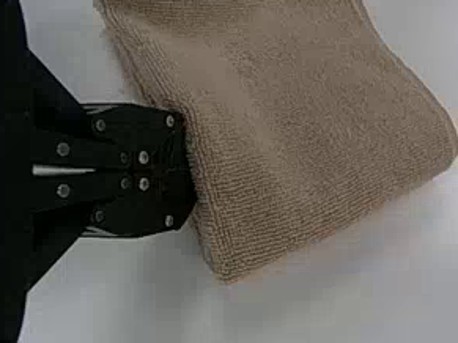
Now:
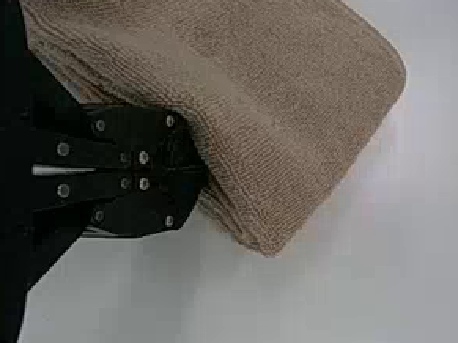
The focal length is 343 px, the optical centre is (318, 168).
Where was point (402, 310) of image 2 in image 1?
out of view
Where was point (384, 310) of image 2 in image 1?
out of view
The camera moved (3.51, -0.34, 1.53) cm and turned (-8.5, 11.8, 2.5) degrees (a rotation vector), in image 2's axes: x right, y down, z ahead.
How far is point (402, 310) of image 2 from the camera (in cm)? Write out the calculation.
Match in image 1: out of view, so can't triangulate
Depth by eye: about 24.7 cm
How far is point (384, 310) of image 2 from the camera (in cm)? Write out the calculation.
Match in image 1: out of view, so can't triangulate
Depth by eye: about 24.1 cm
